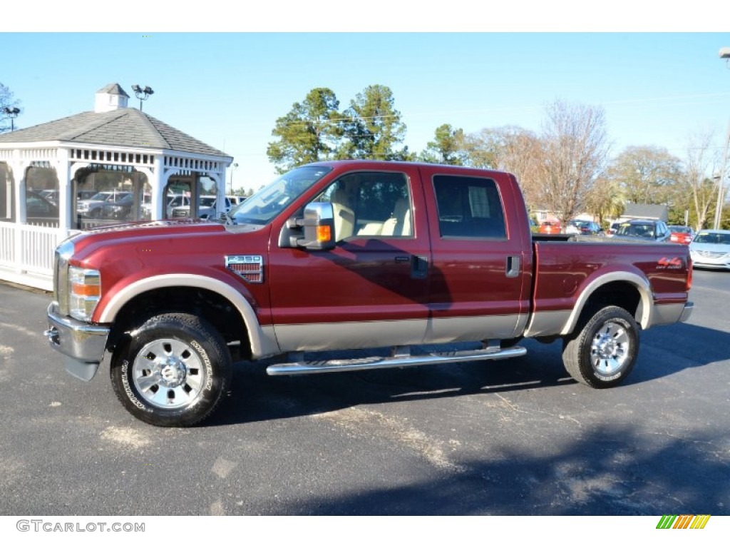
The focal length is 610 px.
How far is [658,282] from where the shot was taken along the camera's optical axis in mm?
6285

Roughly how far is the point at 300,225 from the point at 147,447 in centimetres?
193

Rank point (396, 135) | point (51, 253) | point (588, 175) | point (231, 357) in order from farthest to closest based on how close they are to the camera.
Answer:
1. point (396, 135)
2. point (588, 175)
3. point (51, 253)
4. point (231, 357)

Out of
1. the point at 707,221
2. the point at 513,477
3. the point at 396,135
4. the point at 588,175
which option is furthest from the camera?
the point at 707,221

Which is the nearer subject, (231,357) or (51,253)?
(231,357)

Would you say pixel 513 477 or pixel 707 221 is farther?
pixel 707 221

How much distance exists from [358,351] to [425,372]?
784 mm

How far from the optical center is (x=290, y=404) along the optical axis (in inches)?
207

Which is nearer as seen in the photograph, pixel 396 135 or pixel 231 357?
pixel 231 357

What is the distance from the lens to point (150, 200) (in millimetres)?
13977

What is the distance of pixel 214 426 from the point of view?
470 cm

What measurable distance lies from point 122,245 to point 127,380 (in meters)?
1.01

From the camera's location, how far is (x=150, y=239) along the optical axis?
4477 mm

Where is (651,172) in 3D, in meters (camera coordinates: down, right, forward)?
(-13.11, 37.03, 78.81)

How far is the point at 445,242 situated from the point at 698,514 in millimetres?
2682

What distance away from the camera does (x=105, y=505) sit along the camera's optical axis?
3.45 metres

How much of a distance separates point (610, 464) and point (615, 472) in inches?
5.8

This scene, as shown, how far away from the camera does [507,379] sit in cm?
635

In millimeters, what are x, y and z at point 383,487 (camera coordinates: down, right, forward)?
(1334, 118, 3816)

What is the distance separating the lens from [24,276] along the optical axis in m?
11.0

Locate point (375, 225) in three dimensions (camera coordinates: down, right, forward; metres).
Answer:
(-0.42, 0.09, 5.23)

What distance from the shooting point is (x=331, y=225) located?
178 inches

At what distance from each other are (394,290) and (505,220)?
136 centimetres
